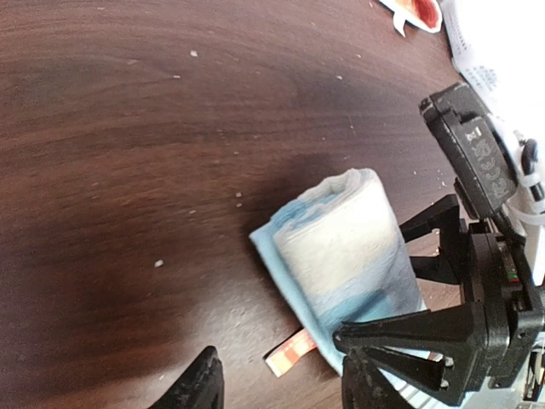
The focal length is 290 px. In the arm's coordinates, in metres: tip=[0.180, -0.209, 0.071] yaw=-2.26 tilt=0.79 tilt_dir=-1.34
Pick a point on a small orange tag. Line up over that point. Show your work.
Small orange tag: pixel (281, 360)
Going straight down, the gripper lands at: (223, 327)
Gap right in the image ≈ 0.037 m
Gap up in the image ≈ -0.025 m
Image right, in the arm's axes = (cos(yaw), sin(yaw)) = (cos(-2.26), sin(-2.26)) = (-0.636, -0.772)
Image up, in the arm's axes = (-sin(yaw), cos(yaw)) = (0.772, -0.636)
Move = gap right * image right + gap up * image up = 0.037 * (-0.636, -0.772) + (-0.025) * (0.772, -0.636) = (-0.043, -0.013) m
Goal = tip + move = (0.180, -0.209) + (-0.043, -0.013) = (0.137, -0.222) m
Length of the move = sqrt((-0.043)^2 + (-0.013)^2) = 0.045 m
Lined up before moving (within 0.02 m)? 0.045 >= 0.02, so no
